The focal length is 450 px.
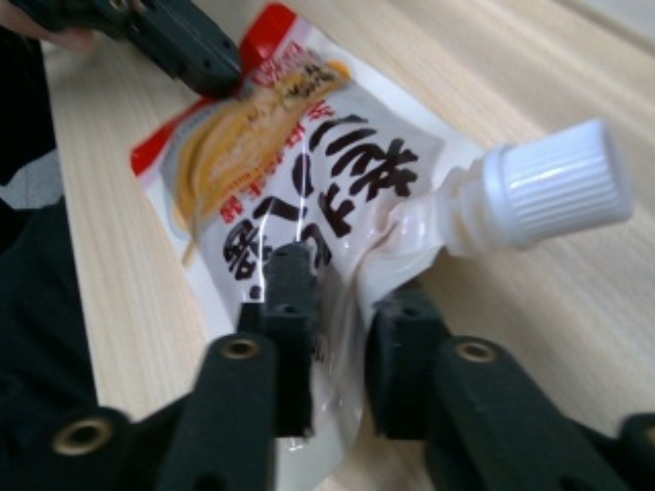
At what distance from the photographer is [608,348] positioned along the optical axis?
0.334 ft

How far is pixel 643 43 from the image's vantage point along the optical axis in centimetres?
12.4

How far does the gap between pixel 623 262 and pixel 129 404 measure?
0.148m

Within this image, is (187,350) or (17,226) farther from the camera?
(17,226)

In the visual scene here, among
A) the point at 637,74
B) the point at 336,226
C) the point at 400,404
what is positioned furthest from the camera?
the point at 637,74

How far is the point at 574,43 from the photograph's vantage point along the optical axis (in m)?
0.135

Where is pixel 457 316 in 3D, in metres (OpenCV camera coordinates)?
(0.033, 0.018, 0.116)

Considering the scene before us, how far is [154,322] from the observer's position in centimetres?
15.4

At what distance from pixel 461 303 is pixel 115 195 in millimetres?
155

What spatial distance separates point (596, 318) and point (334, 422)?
64 millimetres

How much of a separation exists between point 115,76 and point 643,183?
242 mm

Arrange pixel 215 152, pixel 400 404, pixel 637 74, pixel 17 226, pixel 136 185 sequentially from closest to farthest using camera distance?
pixel 400 404 < pixel 637 74 < pixel 215 152 < pixel 136 185 < pixel 17 226

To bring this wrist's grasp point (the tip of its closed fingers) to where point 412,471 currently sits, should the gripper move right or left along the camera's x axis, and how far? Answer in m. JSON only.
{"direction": "right", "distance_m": 0.019}

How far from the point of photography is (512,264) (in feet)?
0.382

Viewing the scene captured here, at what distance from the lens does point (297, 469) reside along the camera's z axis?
0.299 feet

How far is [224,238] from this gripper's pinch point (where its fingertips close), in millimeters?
41

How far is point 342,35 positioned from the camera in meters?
0.176

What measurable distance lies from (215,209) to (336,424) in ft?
0.267

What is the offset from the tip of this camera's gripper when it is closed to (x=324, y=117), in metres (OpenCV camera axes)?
(0.000, -0.047, 0.023)

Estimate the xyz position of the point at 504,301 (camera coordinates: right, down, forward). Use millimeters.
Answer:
(43, 14, 114)

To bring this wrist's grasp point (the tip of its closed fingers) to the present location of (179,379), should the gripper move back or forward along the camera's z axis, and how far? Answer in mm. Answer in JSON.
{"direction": "forward", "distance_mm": 26}

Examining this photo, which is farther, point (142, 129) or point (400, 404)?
point (142, 129)

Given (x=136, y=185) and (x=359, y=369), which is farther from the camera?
(x=136, y=185)

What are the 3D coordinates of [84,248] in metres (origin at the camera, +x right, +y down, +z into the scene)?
(-0.107, 0.001, 0.187)

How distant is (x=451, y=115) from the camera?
0.141 m

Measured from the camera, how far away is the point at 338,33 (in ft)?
0.582

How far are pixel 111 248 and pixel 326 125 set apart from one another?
4.28 inches
